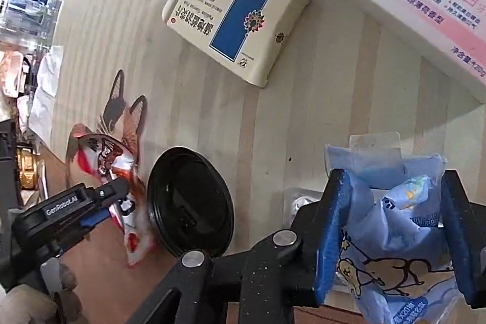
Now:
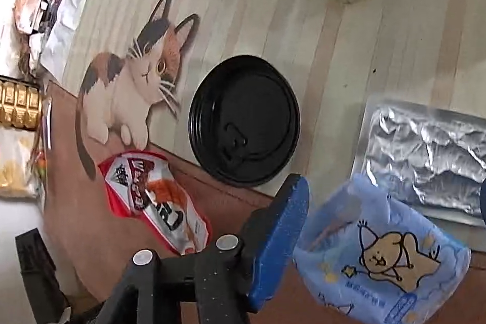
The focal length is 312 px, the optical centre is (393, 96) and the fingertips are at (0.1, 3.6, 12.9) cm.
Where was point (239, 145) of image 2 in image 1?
[190, 225]
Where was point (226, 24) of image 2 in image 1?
[167, 108]
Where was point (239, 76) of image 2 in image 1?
[182, 163]
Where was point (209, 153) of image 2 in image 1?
[169, 232]
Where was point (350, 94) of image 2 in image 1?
[271, 181]
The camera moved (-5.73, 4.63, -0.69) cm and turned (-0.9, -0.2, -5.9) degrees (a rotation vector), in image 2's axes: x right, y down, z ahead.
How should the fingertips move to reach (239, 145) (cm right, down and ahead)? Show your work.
In image 1: (190, 225)
Lens distortion: too large to triangulate
Depth ≈ 19.9 cm
Right of the camera ≈ -10.8 cm
Down from the camera ≈ 3.4 cm
From the fingertips = (right, down, depth) - fingertips = (-10.8, 3.4, 19.9) - (0.1, 3.6, 12.9) = (-10.9, -0.2, 7.0) cm
If I closed now, would that point be between the fingertips? no
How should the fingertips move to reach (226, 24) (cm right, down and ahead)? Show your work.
In image 1: (167, 108)
Lens distortion: too large to triangulate
Depth ≈ 22.6 cm
Right of the camera ≈ -13.8 cm
Down from the camera ≈ -6.0 cm
From the fingertips = (right, down, depth) - fingertips = (-13.8, -6.0, 22.6) - (0.1, 3.6, 12.9) = (-13.9, -9.6, 9.7) cm
If I closed now, would that point be between the fingertips? no
